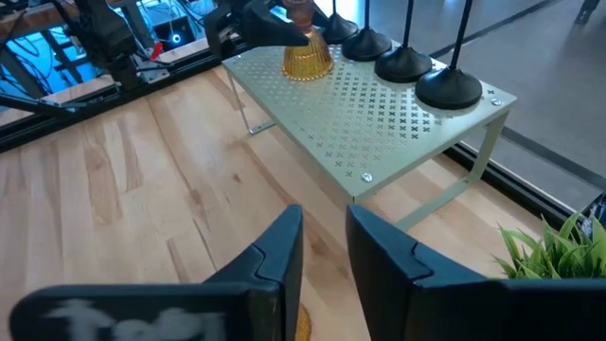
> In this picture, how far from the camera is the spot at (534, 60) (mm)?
2004 millimetres
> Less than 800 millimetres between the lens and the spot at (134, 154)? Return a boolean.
True
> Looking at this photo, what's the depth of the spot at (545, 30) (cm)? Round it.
221 centimetres
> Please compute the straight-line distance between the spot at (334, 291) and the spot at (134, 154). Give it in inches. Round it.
17 inches
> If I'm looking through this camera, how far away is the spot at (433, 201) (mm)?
404 millimetres
